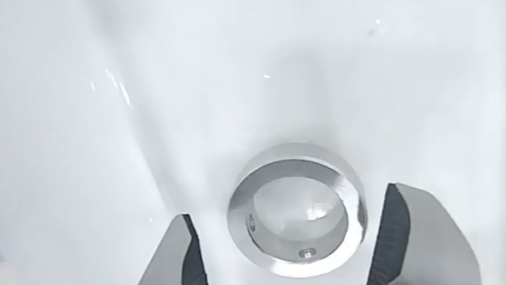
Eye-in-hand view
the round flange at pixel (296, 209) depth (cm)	15.7
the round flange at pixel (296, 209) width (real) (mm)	49
